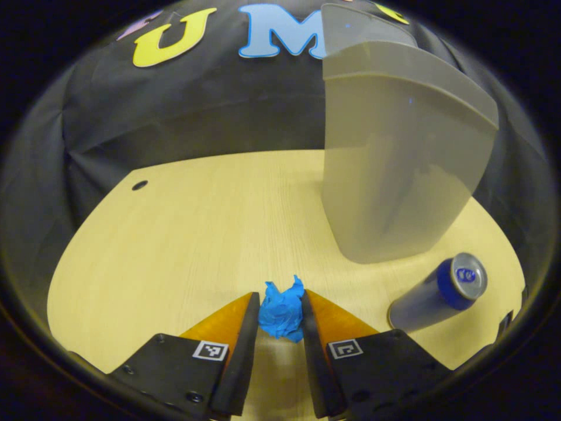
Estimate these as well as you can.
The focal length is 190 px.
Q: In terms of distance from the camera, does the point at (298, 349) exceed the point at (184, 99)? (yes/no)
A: no
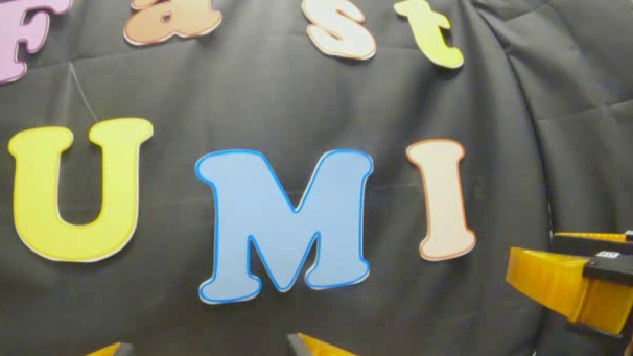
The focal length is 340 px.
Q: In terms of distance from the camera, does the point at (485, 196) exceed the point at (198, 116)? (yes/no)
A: yes
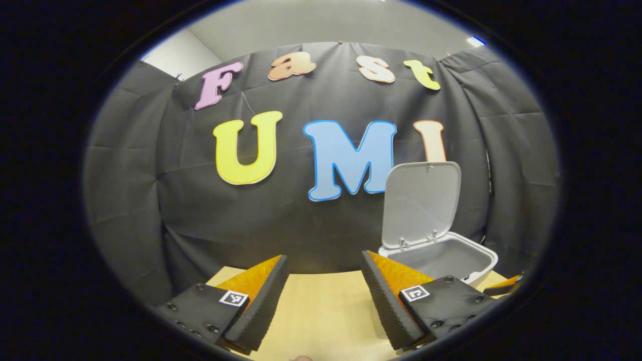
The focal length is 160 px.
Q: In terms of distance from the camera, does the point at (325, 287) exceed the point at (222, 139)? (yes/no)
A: no
